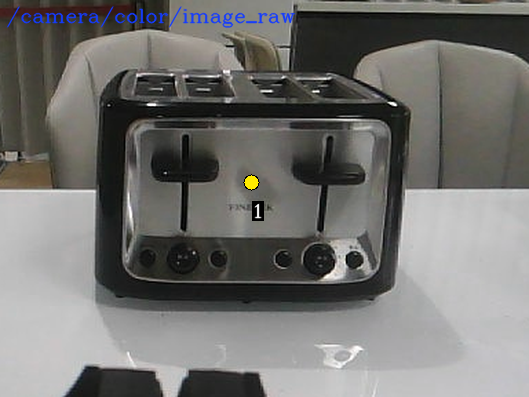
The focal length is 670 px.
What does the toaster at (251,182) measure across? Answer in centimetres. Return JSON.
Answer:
{"answer_cm": 25.1}
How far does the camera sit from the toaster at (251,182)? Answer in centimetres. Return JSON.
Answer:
{"answer_cm": 54.7}
